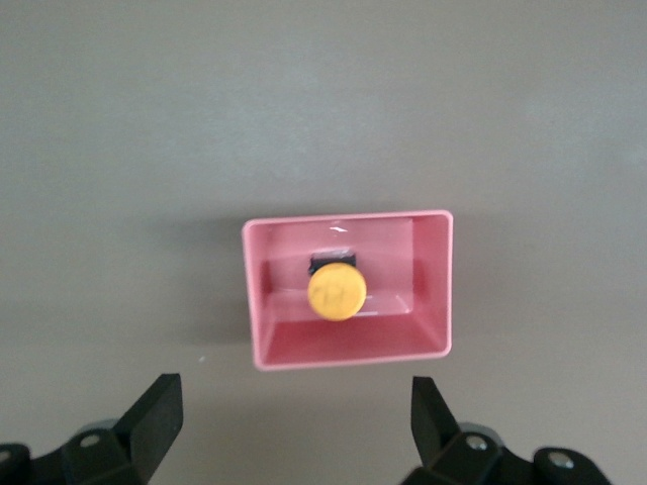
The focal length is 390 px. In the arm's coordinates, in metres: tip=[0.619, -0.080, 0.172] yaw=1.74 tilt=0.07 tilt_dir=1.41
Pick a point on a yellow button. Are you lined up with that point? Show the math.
Yellow button: pixel (338, 287)
Going straight down, the gripper lands at: (298, 283)
Gap right in the image ≈ 0.025 m
Gap up in the image ≈ 0.018 m
Image right, in the arm's axes = (cos(yaw), sin(yaw)) = (cos(1.74), sin(1.74)) = (-0.168, 0.986)
Image up, in the arm's axes = (-sin(yaw), cos(yaw)) = (-0.986, -0.168)
Move = gap right × image right + gap up × image up = 0.025 × (-0.168, 0.986) + 0.018 × (-0.986, -0.168) = (-0.022, 0.022) m
New position = tip + move = (0.619, -0.080) + (-0.022, 0.022) = (0.597, -0.058) m
Length of the move = √((-0.022)² + 0.022²) = 0.031 m
Lined up (within 0.02 m)? 0.031 ≥ 0.02, so no
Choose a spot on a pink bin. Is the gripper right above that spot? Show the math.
Pink bin: pixel (402, 248)
Going straight down, the gripper lands at: (298, 283)
Gap right in the image ≈ 0.091 m
Gap up in the image ≈ 0.030 m
Image right, in the arm's axes = (cos(yaw), sin(yaw)) = (cos(1.74), sin(1.74)) = (-0.168, 0.986)
Image up, in the arm's axes = (-sin(yaw), cos(yaw)) = (-0.986, -0.168)
Move = gap right × image right + gap up × image up = 0.091 × (-0.168, 0.986) + 0.030 × (-0.986, -0.168) = (-0.045, 0.085) m
New position = tip + move = (0.619, -0.080) + (-0.045, 0.085) = (0.574, 0.005) m
Length of the move = √((-0.045)² + 0.085²) = 0.096 m
Lined up (within 0.02 m)? 0.096 ≥ 0.02, so no
